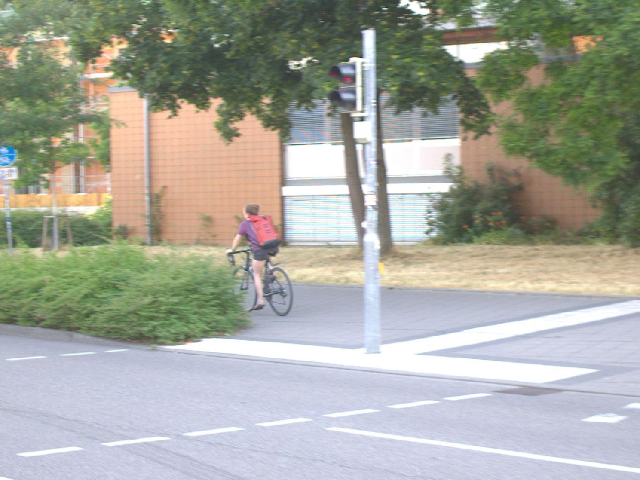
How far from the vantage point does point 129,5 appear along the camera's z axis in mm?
26847

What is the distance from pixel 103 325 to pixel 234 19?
831 cm

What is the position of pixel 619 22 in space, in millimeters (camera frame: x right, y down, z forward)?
(4282, -3086, 21068)

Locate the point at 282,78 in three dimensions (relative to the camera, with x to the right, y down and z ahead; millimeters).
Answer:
(-706, -2983, 27431)

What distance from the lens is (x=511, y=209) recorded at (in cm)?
3791

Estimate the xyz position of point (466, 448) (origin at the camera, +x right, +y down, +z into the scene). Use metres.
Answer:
(0.99, 1.40, 9.98)

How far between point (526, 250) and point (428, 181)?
10686mm

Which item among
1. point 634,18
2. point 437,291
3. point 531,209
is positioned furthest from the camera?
point 531,209

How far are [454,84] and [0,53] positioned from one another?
22.7 feet

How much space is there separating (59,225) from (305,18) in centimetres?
2652

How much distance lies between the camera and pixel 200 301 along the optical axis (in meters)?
18.5

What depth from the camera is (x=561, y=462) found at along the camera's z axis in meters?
9.33

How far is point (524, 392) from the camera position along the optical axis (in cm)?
1307

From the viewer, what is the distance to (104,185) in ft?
251

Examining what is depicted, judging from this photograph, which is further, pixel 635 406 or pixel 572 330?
pixel 572 330

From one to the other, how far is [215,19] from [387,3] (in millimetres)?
3397

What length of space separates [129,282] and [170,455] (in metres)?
9.31

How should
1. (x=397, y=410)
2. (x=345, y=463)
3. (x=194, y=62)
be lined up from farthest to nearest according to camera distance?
(x=194, y=62) > (x=397, y=410) > (x=345, y=463)

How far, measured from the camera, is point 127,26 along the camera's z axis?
26.7 meters

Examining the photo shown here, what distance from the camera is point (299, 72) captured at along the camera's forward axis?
2859cm

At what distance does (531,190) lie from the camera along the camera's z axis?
38.5 m

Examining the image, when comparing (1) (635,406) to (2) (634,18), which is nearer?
(1) (635,406)

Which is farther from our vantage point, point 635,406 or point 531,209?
point 531,209
